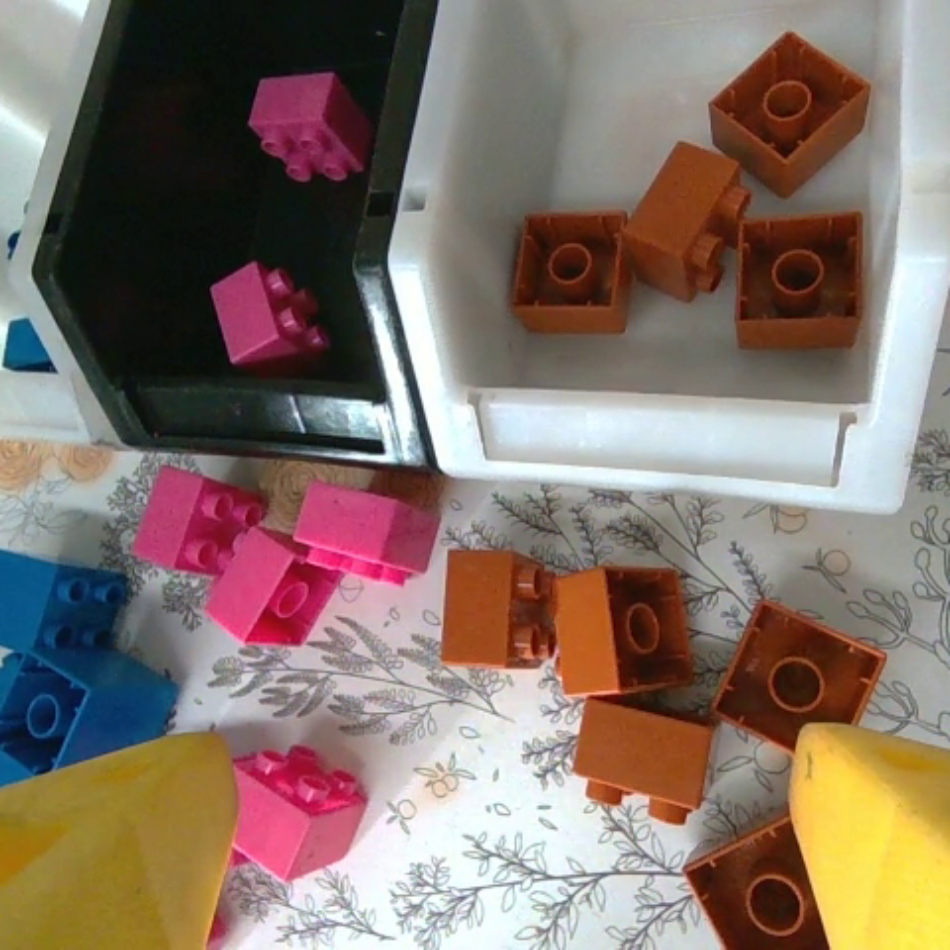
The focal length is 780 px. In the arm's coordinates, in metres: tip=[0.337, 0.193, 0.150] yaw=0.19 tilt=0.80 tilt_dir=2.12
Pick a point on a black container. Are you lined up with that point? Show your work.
Black container: at (171, 196)
Where the gripper would land if lowered straight down: (657, 736)
Error right in the picture ≈ -0.148 m
Error up in the picture ≈ 0.177 m
Picture right, in the arm's axes = (cos(yaw), sin(yaw)) = (cos(0.19), sin(0.19)) = (0.982, 0.189)
Picture up, in the arm's axes = (-sin(yaw), cos(yaw)) = (-0.189, 0.982)
Move = error right × picture right + error up × picture up = -0.148 × (0.982, 0.189) + 0.177 × (-0.189, 0.982) = (-0.179, 0.146) m
New position = tip + move = (0.337, 0.193) + (-0.179, 0.146) = (0.158, 0.339) m
Distance to move = √((-0.179)² + 0.146²) = 0.231 m
Lined up (within 0.02 m)? 0.231 ≥ 0.02, so no
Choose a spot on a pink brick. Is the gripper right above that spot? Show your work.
Pink brick: at (307, 119)
Where the gripper would land if lowered straight down: (657, 736)
Error right in the picture ≈ -0.103 m
Error up in the picture ≈ 0.204 m
Picture right, in the arm's axes = (cos(yaw), sin(yaw)) = (cos(0.19), sin(0.19)) = (0.982, 0.189)
Picture up, in the arm's axes = (-sin(yaw), cos(yaw)) = (-0.189, 0.982)
Move = error right × picture right + error up × picture up = -0.103 × (0.982, 0.189) + 0.204 × (-0.189, 0.982) = (-0.140, 0.181) m
New position = tip + move = (0.337, 0.193) + (-0.140, 0.181) = (0.197, 0.374) m
Distance to move = √((-0.140)² + 0.181²) = 0.229 m
Lined up (within 0.02 m)? 0.229 ≥ 0.02, so no
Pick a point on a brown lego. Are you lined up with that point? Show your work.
Brown lego: at (796, 107)
Where the gripper would land if lowered straight down: (657, 736)
Error right in the picture ≈ 0.053 m
Error up in the picture ≈ 0.174 m
Picture right, in the arm's axes = (cos(yaw), sin(yaw)) = (cos(0.19), sin(0.19)) = (0.982, 0.189)
Picture up, in the arm's axes = (-sin(yaw), cos(yaw)) = (-0.189, 0.982)
Move = error right × picture right + error up × picture up = 0.053 × (0.982, 0.189) + 0.174 × (-0.189, 0.982) = (0.019, 0.181) m
New position = tip + move = (0.337, 0.193) + (0.019, 0.181) = (0.356, 0.374) m
Distance to move = √(0.019² + 0.181²) = 0.182 m
Lined up (within 0.02 m)? 0.182 ≥ 0.02, so no
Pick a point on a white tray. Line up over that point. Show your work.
White tray: at (559, 103)
Where the gripper would land if lowered straight down: (657, 736)
Error right in the picture ≈ -0.020 m
Error up in the picture ≈ 0.207 m
Picture right, in the arm's axes = (cos(yaw), sin(yaw)) = (cos(0.19), sin(0.19)) = (0.982, 0.189)
Picture up, in the arm's axes = (-sin(yaw), cos(yaw)) = (-0.189, 0.982)
Move = error right × picture right + error up × picture up = -0.020 × (0.982, 0.189) + 0.207 × (-0.189, 0.982) = (-0.059, 0.199) m
New position = tip + move = (0.337, 0.193) + (-0.059, 0.199) = (0.278, 0.392) m
Distance to move = √((-0.059)² + 0.199²) = 0.208 m
Lined up already (within 0.02 m)? 0.208 ≥ 0.02, so no
